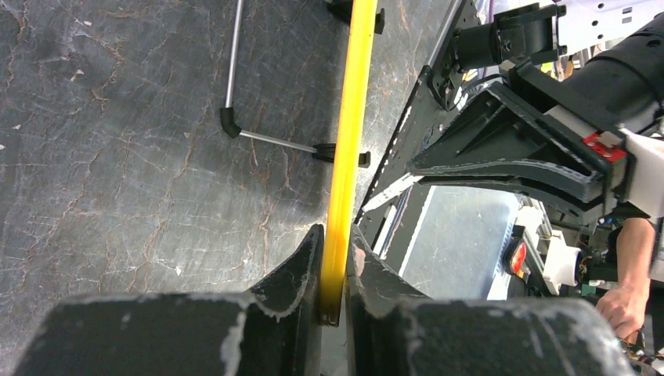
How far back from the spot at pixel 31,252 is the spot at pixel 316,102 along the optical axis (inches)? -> roughly 5.9 inches
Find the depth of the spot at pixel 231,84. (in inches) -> roughly 11.1 inches
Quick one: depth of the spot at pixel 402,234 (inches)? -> roughly 18.7 inches
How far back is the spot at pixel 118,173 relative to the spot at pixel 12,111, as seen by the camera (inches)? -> roughly 1.5 inches
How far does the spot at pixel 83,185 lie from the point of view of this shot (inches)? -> roughly 8.5 inches
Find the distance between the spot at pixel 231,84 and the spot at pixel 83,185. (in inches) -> roughly 5.2 inches
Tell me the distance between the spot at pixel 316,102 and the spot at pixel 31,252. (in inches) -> roughly 10.0 inches
